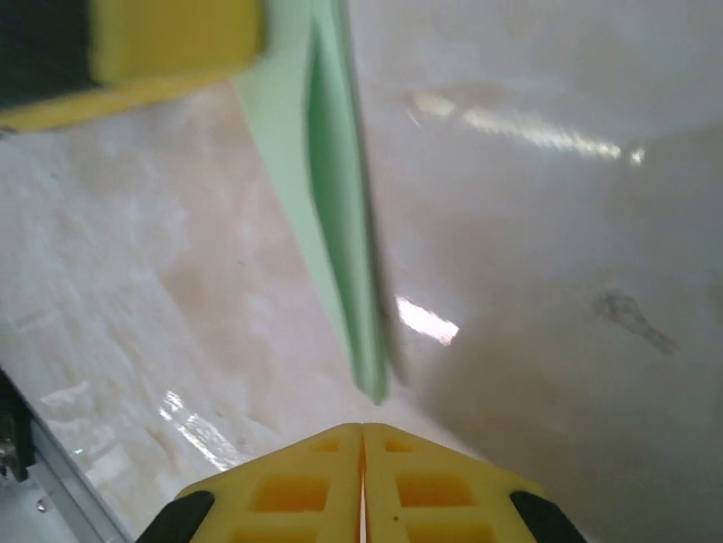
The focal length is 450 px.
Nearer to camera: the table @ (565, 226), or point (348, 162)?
It looks like the table @ (565, 226) is nearer.
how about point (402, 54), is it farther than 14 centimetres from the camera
No.
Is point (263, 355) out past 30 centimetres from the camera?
No.
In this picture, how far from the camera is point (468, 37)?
Depth: 7.8 centimetres.
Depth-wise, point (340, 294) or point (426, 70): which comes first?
Point (426, 70), it seems.
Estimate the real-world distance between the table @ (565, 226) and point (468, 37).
About 3.7 centimetres apart.
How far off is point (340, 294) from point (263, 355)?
Around 3.8 centimetres.
